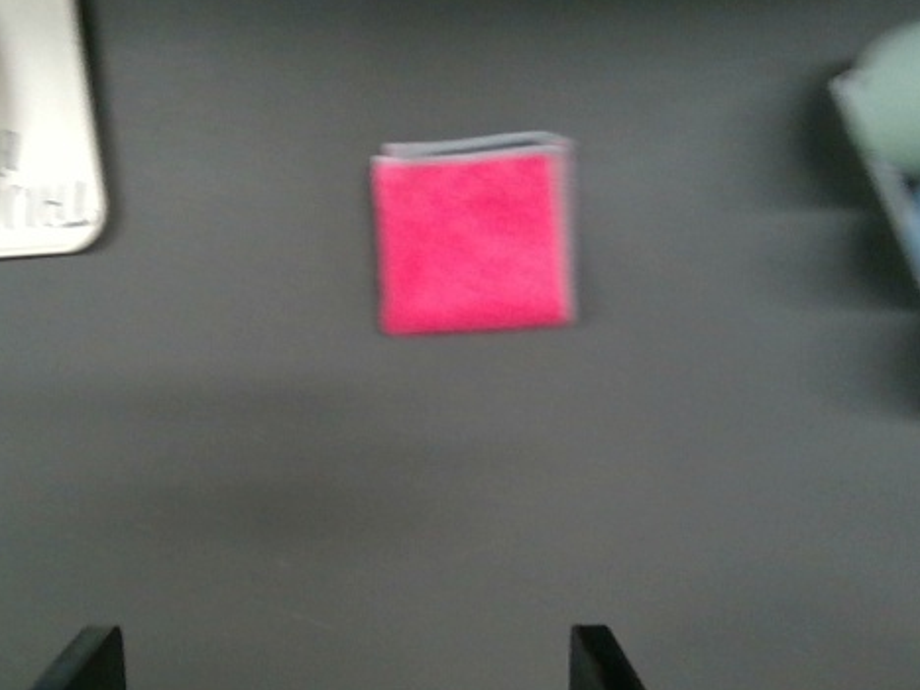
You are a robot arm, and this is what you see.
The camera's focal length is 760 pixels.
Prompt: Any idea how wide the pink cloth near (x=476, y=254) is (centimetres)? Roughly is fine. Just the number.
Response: 12

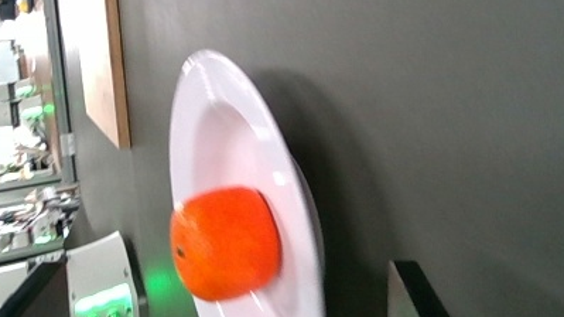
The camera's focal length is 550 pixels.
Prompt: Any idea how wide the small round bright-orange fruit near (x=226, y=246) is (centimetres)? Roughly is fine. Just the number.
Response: 6

